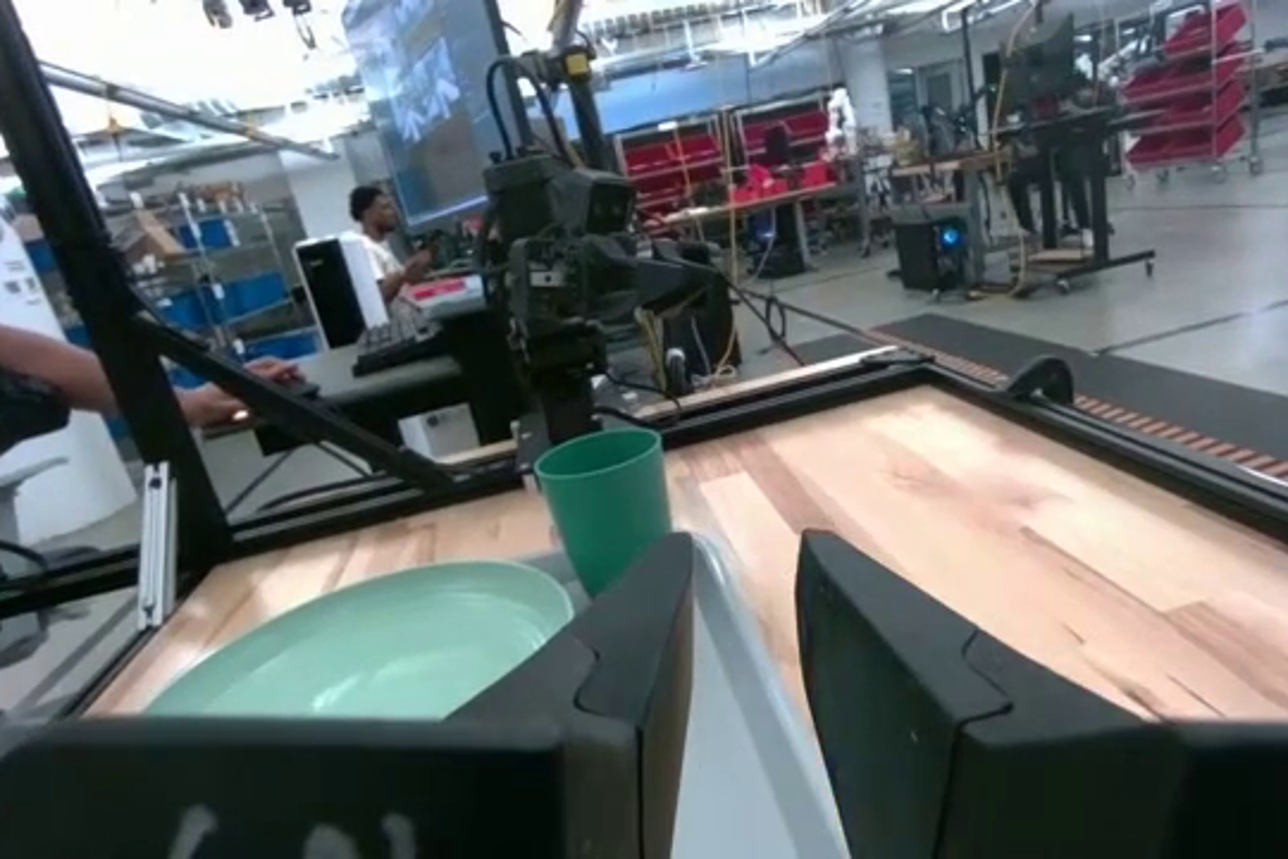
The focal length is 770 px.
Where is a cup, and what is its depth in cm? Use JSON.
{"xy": [602, 478], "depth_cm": 45.4}
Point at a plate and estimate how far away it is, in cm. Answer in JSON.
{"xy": [406, 643], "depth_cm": 51.8}
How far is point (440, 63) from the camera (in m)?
1.267
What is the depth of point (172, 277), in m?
4.864
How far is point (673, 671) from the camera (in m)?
0.079
